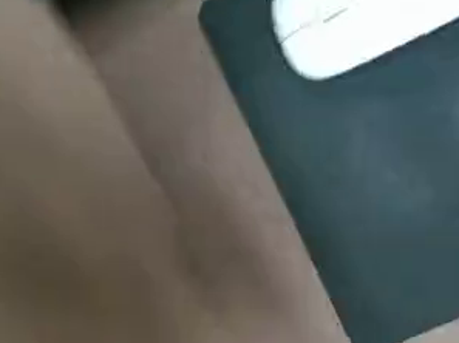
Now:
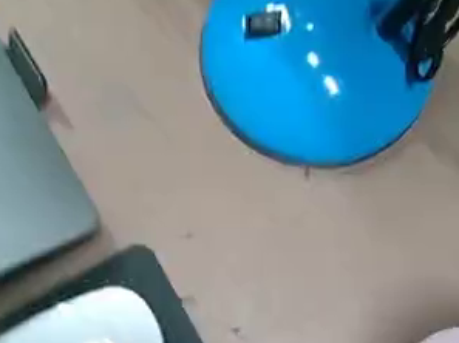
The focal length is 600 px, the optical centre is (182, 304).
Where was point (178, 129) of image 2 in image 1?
out of view
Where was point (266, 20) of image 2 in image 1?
out of view
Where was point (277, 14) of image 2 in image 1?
out of view
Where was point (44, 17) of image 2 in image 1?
out of view
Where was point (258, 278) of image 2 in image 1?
out of view
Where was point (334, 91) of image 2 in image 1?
out of view
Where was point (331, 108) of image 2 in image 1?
out of view
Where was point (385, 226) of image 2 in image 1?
out of view
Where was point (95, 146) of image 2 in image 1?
out of view
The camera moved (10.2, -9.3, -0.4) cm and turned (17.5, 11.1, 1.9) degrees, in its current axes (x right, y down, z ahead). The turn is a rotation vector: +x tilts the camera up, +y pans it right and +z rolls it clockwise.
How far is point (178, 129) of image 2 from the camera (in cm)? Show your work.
In image 1: out of view, so can't triangulate
Estimated depth ≈ 35.5 cm
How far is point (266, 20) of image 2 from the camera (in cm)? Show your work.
In image 1: out of view, so can't triangulate
Estimated depth ≈ 32.1 cm
